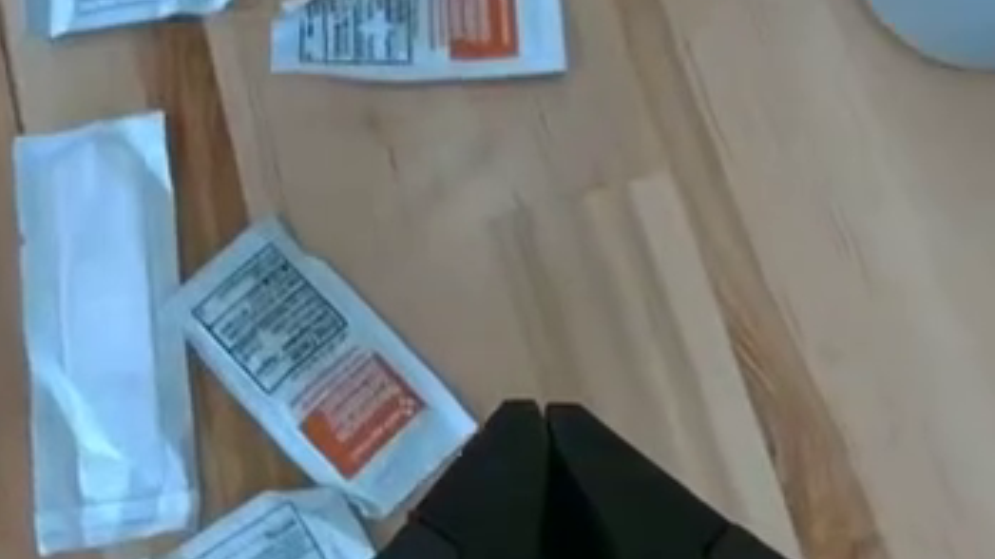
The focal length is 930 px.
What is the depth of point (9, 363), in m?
0.192
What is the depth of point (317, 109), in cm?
20.1
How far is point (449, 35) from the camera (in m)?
0.202
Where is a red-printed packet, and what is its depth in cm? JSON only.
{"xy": [343, 397], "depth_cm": 18.5}
